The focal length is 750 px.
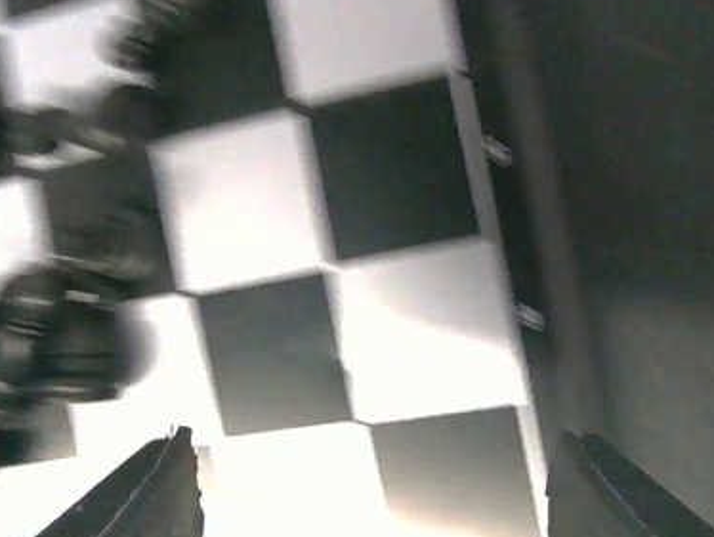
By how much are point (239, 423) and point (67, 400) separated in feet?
0.115

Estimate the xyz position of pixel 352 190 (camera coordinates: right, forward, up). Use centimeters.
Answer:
(-0.1, 14.8, 1.6)

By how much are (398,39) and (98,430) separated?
0.348ft

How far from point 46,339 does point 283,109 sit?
67 mm

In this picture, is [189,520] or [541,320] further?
[541,320]

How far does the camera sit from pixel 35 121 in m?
0.152

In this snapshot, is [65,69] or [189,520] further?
[65,69]

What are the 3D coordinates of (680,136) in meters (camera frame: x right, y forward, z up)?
(0.065, 0.148, 0.026)

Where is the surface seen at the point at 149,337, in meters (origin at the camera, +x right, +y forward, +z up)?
(-0.045, 0.162, -0.015)

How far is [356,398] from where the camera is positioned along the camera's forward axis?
6.02 inches

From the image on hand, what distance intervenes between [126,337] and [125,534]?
0.096 meters

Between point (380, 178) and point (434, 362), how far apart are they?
3.7cm

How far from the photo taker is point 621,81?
149 mm

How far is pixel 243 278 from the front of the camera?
155 millimetres

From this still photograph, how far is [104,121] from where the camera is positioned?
0.142 metres

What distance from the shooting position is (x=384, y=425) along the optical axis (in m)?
0.152

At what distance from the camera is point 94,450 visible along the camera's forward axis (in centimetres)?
16.8

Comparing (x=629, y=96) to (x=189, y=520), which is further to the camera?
(x=629, y=96)

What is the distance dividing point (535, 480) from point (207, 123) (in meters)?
0.097

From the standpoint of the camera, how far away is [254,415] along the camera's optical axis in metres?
0.158

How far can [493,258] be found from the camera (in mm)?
144
